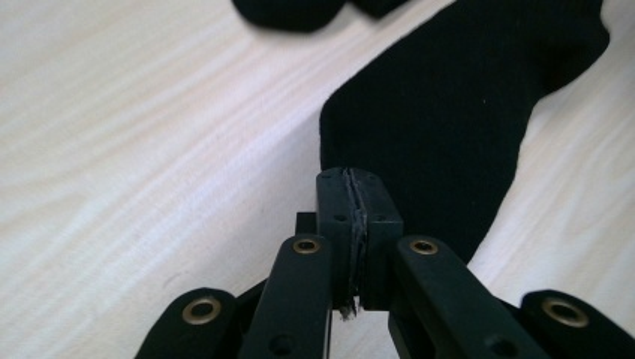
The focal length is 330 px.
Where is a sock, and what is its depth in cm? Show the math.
Pixel: (292, 15)
Endpoints: (243, 15), (334, 15)
Apparent span = 334 − 243 = 91 px
Real span ≈ 5.8 cm
Depth = focal length × real span / apparent span = 330 × 5.8 / 91 = 21.0 cm
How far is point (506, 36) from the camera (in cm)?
19.8
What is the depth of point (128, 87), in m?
0.177
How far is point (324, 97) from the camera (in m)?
0.184
